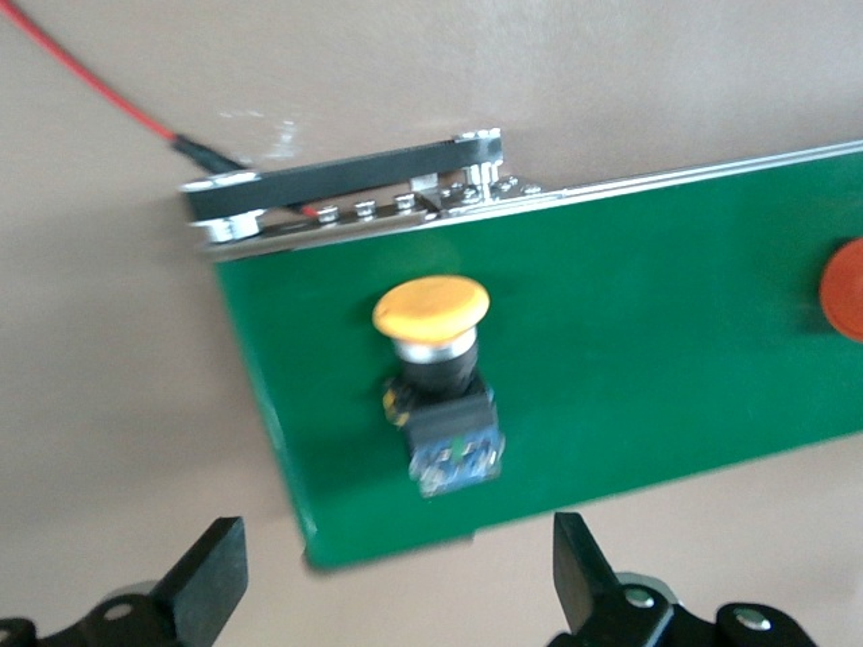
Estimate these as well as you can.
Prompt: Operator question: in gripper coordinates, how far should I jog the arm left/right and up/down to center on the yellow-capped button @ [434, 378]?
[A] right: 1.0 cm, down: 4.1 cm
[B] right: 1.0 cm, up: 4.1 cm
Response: B

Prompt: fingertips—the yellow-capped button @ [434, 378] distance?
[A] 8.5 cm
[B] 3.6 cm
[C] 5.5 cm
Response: C

